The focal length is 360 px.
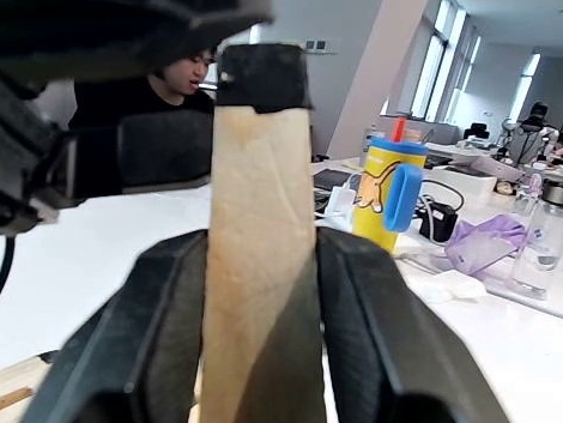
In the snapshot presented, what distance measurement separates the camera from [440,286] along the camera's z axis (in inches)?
22.55

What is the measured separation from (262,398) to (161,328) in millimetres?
33

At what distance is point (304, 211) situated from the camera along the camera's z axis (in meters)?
0.092

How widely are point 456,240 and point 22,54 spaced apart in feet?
2.278

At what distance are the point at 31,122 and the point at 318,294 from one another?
114 mm

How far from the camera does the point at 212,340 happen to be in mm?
81

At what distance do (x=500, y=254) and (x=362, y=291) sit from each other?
63.9 cm

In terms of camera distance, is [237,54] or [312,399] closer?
[312,399]

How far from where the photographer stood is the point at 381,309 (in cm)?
6.2

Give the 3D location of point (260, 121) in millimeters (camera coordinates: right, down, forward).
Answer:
(-6, -24, 98)

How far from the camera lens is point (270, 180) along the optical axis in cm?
9.3

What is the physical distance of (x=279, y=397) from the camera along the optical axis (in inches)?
3.08

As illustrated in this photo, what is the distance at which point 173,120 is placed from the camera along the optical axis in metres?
0.138

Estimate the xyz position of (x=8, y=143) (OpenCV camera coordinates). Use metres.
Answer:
(-0.089, -0.022, 0.113)

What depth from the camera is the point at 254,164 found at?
9.4 centimetres

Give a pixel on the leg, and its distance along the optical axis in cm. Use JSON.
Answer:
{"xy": [259, 283], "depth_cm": 8.5}

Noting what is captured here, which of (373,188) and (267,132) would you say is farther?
(373,188)

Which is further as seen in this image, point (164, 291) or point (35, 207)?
point (35, 207)
